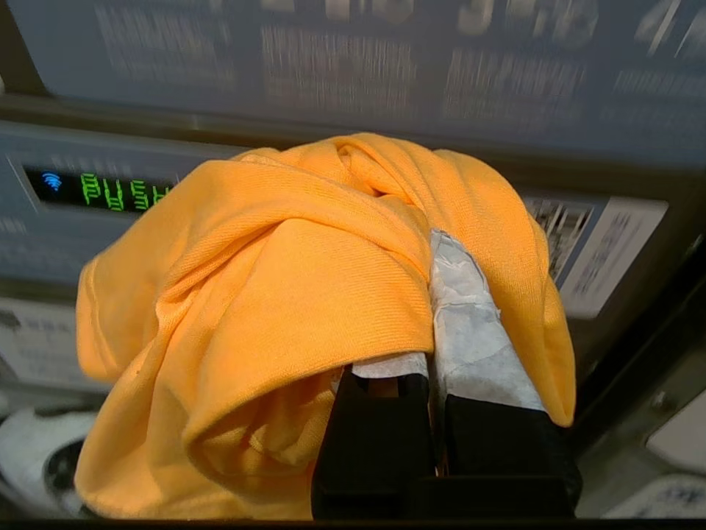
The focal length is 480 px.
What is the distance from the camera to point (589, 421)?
1.402 feet

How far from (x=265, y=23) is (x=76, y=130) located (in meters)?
0.097

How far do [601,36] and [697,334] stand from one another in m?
0.239

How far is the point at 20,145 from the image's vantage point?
21.4cm

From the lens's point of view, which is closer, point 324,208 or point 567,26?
point 324,208

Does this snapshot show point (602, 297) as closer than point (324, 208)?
No

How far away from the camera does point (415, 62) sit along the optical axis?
17.3 cm

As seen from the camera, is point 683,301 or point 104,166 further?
point 683,301

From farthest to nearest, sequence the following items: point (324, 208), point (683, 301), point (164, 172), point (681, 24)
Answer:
point (683, 301)
point (164, 172)
point (681, 24)
point (324, 208)

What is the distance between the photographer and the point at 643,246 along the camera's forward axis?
0.785ft

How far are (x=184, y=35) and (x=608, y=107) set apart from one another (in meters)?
0.160

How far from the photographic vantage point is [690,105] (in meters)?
0.179

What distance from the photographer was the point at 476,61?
172 mm

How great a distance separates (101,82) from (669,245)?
27.4cm

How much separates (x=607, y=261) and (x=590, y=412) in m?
0.236

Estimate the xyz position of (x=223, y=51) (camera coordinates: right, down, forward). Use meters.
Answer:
(-0.046, -0.077, 0.175)

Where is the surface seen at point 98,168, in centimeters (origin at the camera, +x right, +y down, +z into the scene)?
(-11.3, -4.3, 21.9)

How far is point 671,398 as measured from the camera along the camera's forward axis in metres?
0.339

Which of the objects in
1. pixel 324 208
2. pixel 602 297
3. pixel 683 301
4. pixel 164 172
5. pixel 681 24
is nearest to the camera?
pixel 324 208

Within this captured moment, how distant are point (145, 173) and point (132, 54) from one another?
0.055 m

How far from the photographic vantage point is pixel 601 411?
0.408 m

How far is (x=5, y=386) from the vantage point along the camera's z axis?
0.404m

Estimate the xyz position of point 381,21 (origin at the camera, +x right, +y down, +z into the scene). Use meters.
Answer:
(0.010, -0.083, 0.164)
